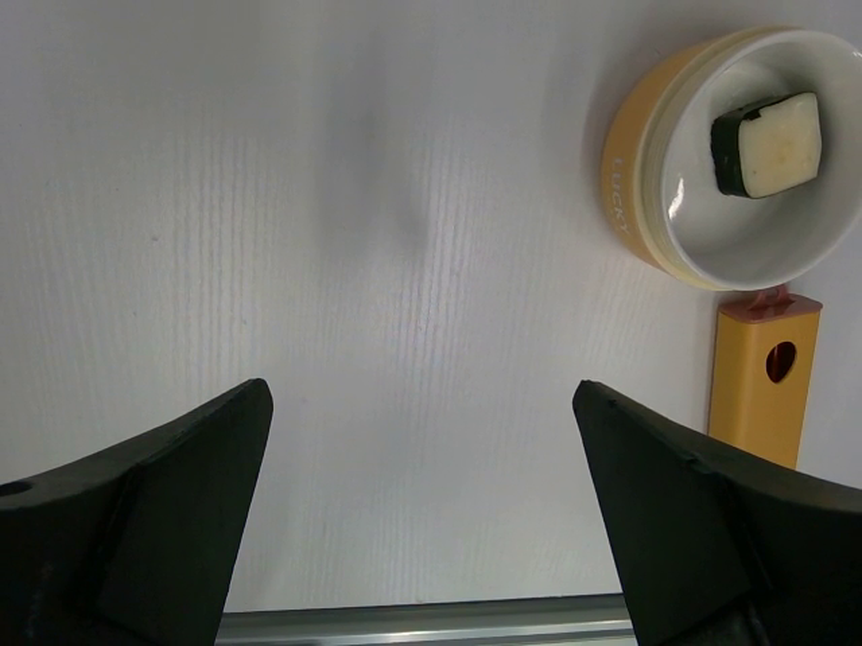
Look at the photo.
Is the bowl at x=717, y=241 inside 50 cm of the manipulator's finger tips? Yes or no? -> yes
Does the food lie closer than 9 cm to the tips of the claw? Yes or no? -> no
